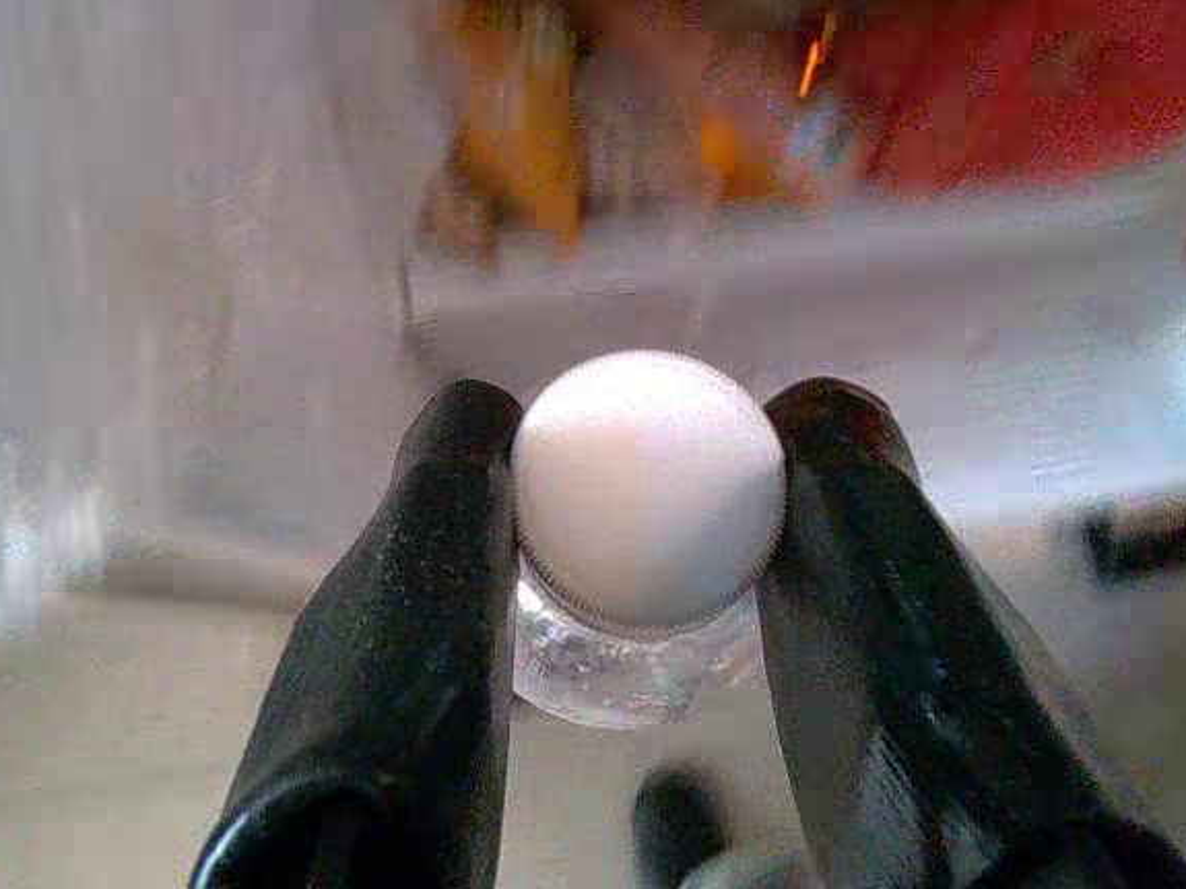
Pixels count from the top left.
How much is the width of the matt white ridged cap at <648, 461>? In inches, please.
1.1
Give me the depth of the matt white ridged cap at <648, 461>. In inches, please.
3.3
